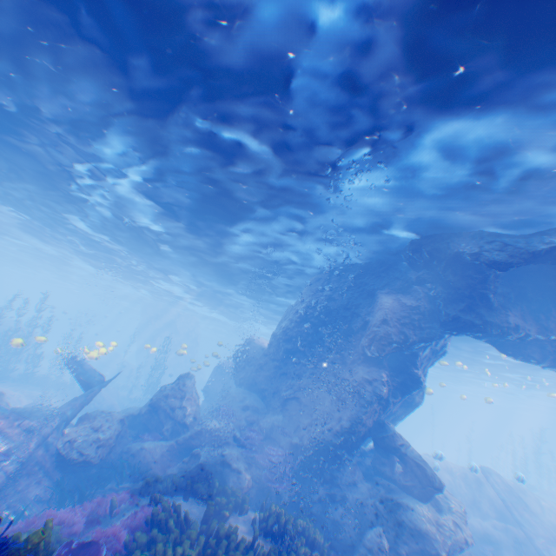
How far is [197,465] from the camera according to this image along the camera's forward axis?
11.0 metres

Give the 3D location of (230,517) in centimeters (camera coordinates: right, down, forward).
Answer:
(-152, 769, 893)

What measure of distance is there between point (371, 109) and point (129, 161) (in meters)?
9.47

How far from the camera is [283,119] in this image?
25.3ft

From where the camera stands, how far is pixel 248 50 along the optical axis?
6266 mm

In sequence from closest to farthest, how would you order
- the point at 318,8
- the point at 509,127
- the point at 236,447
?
the point at 318,8, the point at 509,127, the point at 236,447

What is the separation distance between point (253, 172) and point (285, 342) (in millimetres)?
10714

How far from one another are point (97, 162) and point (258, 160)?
763 cm

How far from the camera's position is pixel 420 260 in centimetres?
1167

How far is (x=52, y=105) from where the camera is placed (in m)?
9.42

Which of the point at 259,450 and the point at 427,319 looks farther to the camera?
the point at 259,450

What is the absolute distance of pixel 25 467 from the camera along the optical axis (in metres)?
10.6

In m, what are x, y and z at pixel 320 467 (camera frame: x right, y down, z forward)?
(1.90, 8.54, 12.51)

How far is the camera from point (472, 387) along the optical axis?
48625 mm

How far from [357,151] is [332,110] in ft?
4.84

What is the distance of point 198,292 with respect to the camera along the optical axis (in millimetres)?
31547

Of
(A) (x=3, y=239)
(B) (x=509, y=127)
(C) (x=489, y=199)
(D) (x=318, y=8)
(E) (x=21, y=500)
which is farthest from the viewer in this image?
(A) (x=3, y=239)

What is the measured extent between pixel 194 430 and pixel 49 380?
22098 mm

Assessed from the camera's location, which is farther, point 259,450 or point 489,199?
point 259,450

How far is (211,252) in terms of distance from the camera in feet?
61.3

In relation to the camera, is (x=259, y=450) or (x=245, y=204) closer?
(x=245, y=204)

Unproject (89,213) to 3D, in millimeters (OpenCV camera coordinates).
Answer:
(-11882, -4089, 17562)

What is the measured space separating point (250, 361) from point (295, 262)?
25.4 ft
